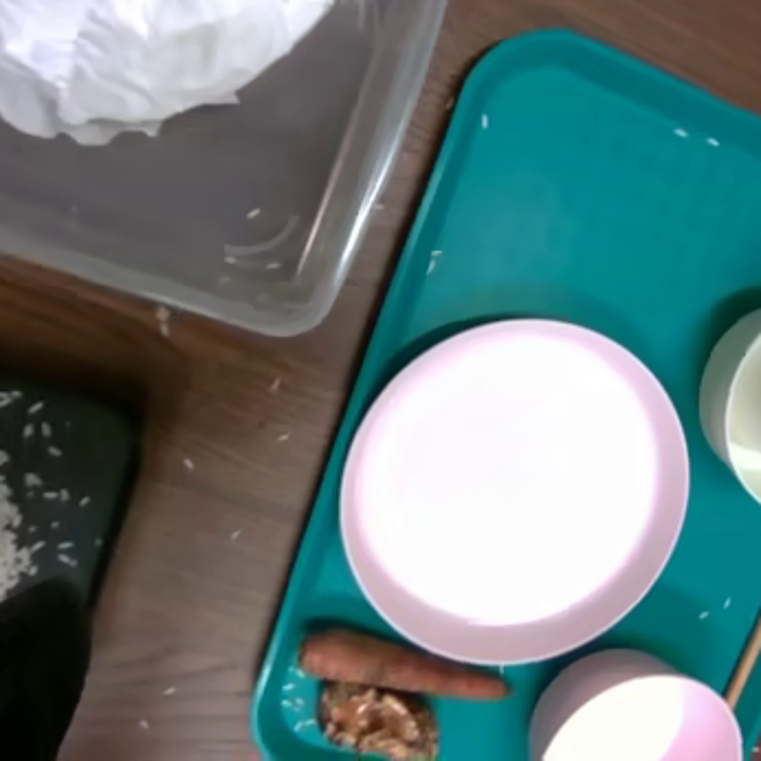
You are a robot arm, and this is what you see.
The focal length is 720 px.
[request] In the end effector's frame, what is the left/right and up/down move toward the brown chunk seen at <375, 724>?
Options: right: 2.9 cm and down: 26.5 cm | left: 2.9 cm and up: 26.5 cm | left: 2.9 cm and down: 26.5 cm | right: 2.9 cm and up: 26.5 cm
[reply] left: 2.9 cm and down: 26.5 cm
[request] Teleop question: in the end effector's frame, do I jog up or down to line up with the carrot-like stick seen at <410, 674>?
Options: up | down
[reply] down
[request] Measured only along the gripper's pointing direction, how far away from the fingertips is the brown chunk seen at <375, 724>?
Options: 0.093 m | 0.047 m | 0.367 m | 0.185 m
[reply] 0.185 m
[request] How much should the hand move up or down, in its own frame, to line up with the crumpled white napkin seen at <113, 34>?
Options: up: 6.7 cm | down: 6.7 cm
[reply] up: 6.7 cm
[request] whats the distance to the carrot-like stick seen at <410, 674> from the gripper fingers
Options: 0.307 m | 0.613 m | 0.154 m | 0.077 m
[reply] 0.307 m
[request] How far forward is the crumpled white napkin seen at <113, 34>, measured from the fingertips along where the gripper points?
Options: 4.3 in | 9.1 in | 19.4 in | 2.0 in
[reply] 9.1 in
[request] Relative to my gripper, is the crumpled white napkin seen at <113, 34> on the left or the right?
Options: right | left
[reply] left
